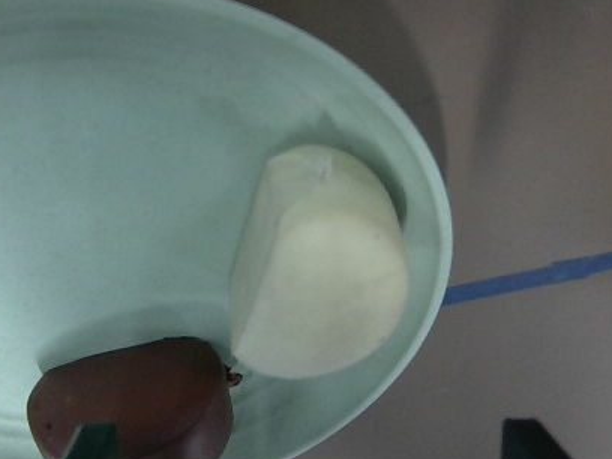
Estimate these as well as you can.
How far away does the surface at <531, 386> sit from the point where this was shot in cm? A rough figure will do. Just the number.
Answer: 31
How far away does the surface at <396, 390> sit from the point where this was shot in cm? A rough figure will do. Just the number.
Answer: 29
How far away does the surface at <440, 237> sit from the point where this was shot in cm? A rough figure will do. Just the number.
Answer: 19
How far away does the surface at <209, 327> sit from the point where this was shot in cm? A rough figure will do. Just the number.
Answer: 23
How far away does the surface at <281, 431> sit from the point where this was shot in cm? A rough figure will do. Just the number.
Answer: 25
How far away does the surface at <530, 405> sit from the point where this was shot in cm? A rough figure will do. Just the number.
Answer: 32
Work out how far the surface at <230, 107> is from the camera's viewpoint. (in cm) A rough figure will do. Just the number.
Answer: 17
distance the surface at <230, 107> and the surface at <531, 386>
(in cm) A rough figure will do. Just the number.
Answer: 20
